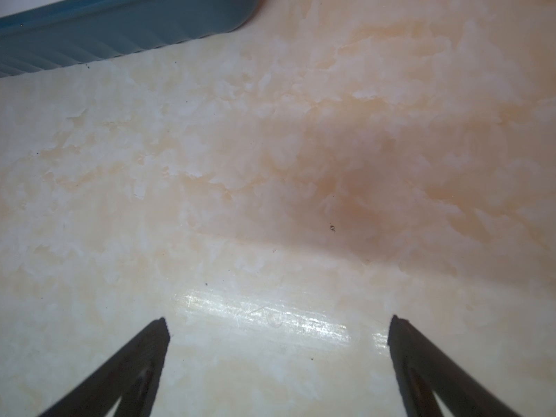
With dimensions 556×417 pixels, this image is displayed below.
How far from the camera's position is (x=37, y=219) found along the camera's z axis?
23.7cm

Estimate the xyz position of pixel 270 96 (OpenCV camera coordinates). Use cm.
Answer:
(-0.6, -8.5, 18.9)

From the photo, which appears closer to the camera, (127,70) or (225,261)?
(225,261)

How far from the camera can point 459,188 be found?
0.537ft

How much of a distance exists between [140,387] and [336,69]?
0.208 meters

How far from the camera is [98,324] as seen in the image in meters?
0.221

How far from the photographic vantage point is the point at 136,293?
0.213 metres

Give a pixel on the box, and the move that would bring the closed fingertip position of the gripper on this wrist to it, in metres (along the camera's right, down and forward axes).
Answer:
(86, 39), offset (-0.157, -0.179, 0.091)

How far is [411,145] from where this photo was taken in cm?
16.9

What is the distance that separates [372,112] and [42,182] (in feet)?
1.061

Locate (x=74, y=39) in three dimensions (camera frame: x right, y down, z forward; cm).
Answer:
(-16.8, -13.0, 18.7)

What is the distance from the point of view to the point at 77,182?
22.7 centimetres

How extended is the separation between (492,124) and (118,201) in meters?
0.306

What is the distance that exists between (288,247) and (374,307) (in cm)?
7.4

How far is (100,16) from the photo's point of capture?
0.164 m

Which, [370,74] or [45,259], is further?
[45,259]

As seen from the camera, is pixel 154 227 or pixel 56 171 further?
pixel 56 171

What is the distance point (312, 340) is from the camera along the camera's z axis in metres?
0.182
